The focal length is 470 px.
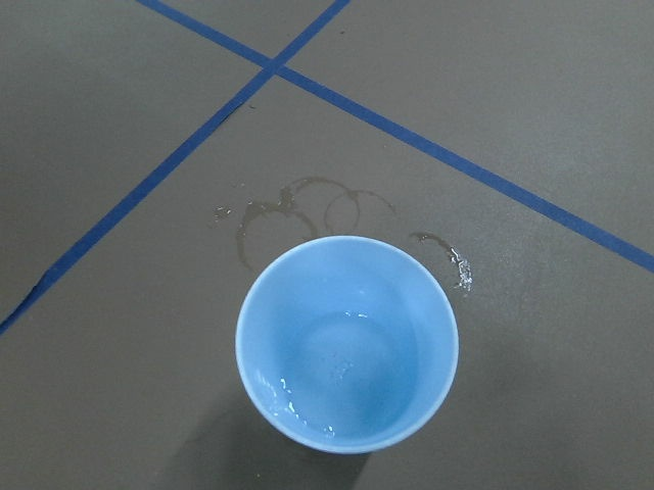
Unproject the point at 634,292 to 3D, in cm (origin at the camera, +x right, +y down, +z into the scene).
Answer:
(16.7, 2.7, 25.5)

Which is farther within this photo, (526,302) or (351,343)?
(526,302)

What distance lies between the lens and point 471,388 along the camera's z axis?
0.235m

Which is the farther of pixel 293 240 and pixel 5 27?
pixel 5 27

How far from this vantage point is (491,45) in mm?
339

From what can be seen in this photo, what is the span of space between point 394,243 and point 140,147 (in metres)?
0.175

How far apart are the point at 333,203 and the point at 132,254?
12.1cm

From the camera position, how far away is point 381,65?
33.3 centimetres

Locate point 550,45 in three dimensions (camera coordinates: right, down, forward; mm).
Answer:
(160, -142, 338)

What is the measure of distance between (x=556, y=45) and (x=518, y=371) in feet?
0.787

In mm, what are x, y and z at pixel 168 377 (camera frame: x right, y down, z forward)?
(-81, 68, 240)

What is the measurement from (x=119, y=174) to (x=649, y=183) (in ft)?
1.074

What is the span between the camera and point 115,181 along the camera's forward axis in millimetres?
294

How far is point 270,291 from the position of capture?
7.33 inches

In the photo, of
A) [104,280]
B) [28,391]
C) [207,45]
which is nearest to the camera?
[28,391]

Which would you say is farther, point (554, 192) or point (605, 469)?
point (554, 192)

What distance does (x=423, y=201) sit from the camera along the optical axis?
0.283 meters

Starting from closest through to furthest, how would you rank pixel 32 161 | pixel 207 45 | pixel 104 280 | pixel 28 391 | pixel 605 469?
pixel 605 469 < pixel 28 391 < pixel 104 280 < pixel 32 161 < pixel 207 45

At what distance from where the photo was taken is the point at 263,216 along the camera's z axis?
0.281m

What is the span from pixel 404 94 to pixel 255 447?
23.7 cm

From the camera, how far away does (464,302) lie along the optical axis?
0.255 m

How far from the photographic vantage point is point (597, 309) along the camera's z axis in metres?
0.251

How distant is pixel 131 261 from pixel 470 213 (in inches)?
7.83
